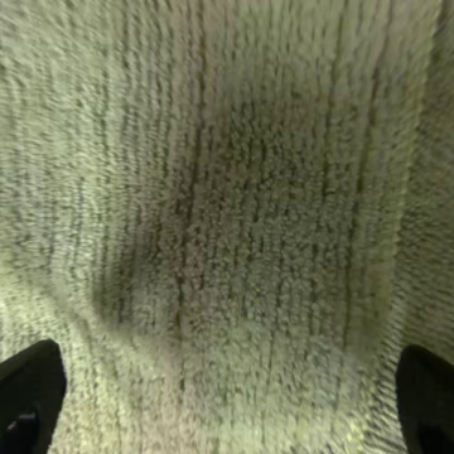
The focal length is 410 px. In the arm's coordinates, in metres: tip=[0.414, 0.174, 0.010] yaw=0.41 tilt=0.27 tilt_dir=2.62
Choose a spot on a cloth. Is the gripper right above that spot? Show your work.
Cloth: pixel (237, 191)
Spot straight below the gripper: (237, 338)
Offset right in the image ≈ 0.000 m
Offset up in the image ≈ 0.040 m
Image right, in the arm's axes = (cos(yaw), sin(yaw)) = (cos(0.41), sin(0.41)) = (0.917, 0.399)
Image up, in the arm's axes = (-sin(yaw), cos(yaw)) = (-0.399, 0.917)
Move = offset right · image right + offset up · image up = 0.000 · (0.917, 0.399) + 0.040 · (-0.399, 0.917) = (-0.016, 0.037) m
Goal = tip + move = (0.414, 0.174) + (-0.016, 0.037) = (0.398, 0.211) m
Length of the move = √((-0.016)² + 0.037²) = 0.040 m
Lined up (within 0.02 m)? 0.040 ≥ 0.02, so no
